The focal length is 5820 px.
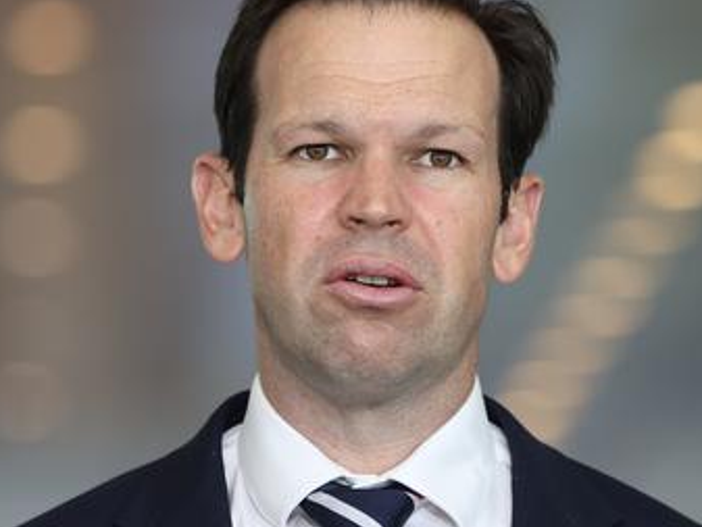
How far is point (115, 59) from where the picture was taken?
14.7 meters

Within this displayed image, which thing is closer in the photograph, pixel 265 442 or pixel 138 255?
pixel 265 442

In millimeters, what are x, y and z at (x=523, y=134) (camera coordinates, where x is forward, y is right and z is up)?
(6001, 178, 133)

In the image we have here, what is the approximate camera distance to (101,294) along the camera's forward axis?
17746 millimetres

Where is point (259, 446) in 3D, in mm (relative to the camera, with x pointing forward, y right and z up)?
(5609, -88, -177)

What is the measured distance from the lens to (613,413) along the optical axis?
19.5 m

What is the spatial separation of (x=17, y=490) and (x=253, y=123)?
47.3 feet

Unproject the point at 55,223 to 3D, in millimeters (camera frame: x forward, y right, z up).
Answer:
(16871, -857, 115)

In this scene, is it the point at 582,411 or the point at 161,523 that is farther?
the point at 582,411

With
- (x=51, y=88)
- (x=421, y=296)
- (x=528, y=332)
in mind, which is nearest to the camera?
(x=421, y=296)

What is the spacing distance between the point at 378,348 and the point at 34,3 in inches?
342

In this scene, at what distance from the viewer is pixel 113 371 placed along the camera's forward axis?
1875 centimetres

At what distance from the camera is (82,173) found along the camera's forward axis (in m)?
16.2

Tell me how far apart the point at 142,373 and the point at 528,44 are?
42.3 feet

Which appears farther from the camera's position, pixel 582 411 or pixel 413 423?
pixel 582 411

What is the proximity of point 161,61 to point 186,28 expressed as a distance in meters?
0.48

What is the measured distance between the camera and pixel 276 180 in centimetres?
561

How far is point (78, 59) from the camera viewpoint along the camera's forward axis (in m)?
14.7

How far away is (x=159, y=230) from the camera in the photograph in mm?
16701

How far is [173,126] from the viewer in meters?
15.5

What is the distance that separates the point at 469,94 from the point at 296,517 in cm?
49

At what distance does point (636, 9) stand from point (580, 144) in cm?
118

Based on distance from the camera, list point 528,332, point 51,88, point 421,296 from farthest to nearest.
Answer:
point 528,332
point 51,88
point 421,296
